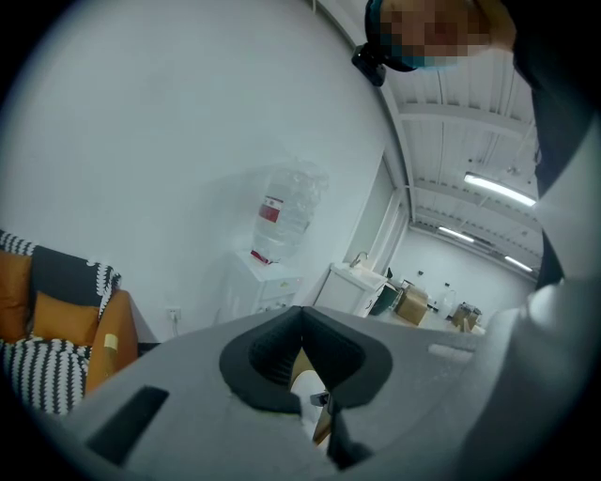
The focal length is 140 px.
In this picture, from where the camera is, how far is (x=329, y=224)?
123.5 centimetres

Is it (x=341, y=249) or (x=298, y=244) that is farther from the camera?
(x=341, y=249)

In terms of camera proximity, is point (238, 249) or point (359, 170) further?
point (359, 170)

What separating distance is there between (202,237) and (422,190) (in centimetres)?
419.1

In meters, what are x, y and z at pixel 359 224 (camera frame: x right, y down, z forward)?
(0.882, -0.202, 2.065)

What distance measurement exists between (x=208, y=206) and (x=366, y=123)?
5.277ft

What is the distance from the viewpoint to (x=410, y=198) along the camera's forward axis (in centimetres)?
344.2

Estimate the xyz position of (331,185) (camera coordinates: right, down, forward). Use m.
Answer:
(0.238, -0.422, 1.083)

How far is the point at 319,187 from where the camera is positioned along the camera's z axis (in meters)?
0.669

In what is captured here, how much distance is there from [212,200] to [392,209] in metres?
3.577

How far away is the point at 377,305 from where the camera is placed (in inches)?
93.44

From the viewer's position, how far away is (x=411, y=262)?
4870mm

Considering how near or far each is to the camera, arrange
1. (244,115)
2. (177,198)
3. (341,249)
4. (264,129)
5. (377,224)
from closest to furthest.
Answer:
1. (177,198)
2. (244,115)
3. (264,129)
4. (341,249)
5. (377,224)

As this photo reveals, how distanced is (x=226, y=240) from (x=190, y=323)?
61.1cm

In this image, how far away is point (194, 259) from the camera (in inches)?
24.11

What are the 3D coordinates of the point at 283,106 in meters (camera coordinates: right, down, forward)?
(-0.099, -0.724, 0.610)

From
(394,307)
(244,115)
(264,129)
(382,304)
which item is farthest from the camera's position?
(394,307)

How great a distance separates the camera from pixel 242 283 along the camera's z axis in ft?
2.048

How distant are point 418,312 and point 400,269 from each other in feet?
10.100

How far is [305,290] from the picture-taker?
1.362 m

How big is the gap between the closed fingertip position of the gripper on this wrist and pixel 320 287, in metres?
1.543

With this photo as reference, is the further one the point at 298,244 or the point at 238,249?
the point at 238,249

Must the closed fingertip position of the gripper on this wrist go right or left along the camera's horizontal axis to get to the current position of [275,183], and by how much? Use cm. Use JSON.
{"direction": "left", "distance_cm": 12.8}

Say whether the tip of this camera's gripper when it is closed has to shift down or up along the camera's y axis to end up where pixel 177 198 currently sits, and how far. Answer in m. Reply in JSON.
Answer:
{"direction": "up", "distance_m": 0.222}

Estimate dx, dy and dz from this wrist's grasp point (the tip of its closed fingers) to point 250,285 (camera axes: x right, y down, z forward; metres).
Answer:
(-0.230, 0.152, 0.473)

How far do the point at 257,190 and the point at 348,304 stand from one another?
1324 mm

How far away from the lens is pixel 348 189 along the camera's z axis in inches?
50.12
